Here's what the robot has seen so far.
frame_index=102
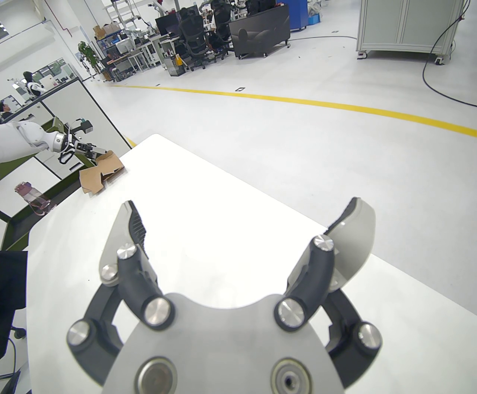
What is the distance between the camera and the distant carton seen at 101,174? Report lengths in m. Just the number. 0.6
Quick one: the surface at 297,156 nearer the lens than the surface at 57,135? no
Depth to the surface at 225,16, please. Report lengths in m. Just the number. 2.6
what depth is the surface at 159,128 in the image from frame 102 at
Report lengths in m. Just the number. 2.1
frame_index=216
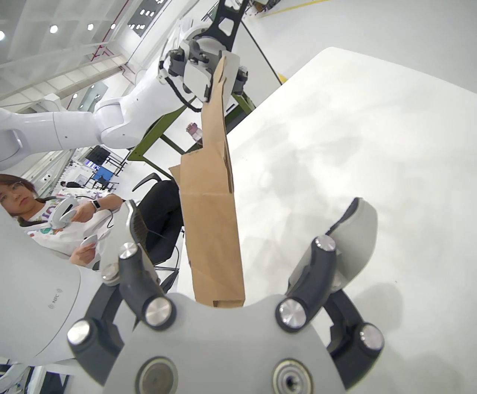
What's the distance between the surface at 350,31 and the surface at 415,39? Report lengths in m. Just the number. 0.6
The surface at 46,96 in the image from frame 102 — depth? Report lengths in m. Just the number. 1.1
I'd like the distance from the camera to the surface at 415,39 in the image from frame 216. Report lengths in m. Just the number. 0.9
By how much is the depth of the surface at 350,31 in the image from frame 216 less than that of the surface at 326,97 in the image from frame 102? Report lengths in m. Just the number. 0.4
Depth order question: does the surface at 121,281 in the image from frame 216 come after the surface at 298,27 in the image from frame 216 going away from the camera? no
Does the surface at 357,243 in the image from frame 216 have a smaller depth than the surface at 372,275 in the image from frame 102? yes
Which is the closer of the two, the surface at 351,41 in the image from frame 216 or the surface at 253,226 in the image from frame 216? surface at 253,226 in the image from frame 216
